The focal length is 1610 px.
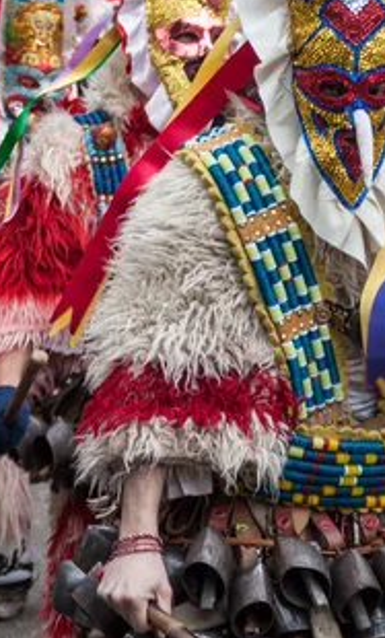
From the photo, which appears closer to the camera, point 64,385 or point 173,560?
point 173,560

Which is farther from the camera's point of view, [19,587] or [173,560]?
[19,587]

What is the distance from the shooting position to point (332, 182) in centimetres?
270

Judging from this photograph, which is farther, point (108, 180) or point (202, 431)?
point (108, 180)

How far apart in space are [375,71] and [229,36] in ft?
1.26

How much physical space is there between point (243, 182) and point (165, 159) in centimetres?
29

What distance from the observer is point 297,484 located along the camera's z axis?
8.86ft

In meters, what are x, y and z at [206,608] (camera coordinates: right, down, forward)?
(0.02, 0.45, 2.56)

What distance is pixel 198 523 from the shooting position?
2.76 meters

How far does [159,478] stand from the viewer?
2.65 metres

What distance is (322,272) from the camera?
2765 millimetres

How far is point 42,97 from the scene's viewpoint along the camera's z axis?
13.8 feet

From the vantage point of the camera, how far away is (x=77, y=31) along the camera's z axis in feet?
16.8

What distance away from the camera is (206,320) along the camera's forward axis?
105 inches

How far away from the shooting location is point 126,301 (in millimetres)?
2734

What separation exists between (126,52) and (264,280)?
149 cm

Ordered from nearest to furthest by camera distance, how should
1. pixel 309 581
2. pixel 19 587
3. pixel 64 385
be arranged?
pixel 309 581 → pixel 64 385 → pixel 19 587

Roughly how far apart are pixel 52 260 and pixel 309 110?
121cm

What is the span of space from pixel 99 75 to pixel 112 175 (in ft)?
1.10

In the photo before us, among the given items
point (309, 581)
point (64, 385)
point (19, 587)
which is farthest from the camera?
point (19, 587)

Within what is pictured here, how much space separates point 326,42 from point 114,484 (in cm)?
83

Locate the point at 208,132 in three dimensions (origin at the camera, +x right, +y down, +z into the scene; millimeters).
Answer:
(30, -343, 2948)

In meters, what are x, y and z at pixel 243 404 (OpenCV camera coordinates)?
(0.08, 0.14, 2.64)
